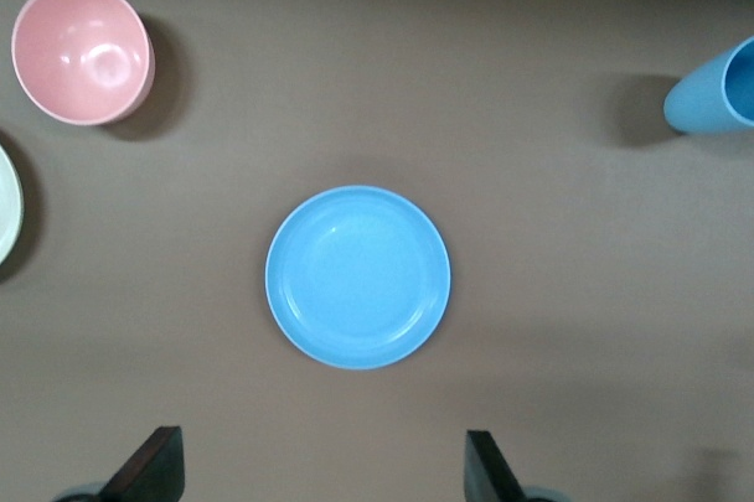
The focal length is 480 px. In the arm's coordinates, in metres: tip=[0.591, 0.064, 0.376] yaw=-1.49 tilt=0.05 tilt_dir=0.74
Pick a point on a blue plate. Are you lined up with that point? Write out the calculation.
Blue plate: pixel (359, 270)
Going straight down, the gripper lands at: (356, 294)
Error right in the picture ≈ 0.003 m
Error up in the picture ≈ 0.026 m
Picture right, in the arm's axes = (cos(yaw), sin(yaw)) = (cos(-1.49), sin(-1.49)) = (0.081, -0.997)
Picture up, in the arm's axes = (-sin(yaw), cos(yaw)) = (0.997, 0.081)
Move = error right × picture right + error up × picture up = 0.003 × (0.081, -0.997) + 0.026 × (0.997, 0.081) = (0.026, -0.001) m
Goal = tip + move = (0.591, 0.064) + (0.026, -0.001) = (0.617, 0.063) m
Length of the move = √(0.026² + (-0.001)²) = 0.026 m
Lined up (within 0.02 m)? 0.026 ≥ 0.02, so no
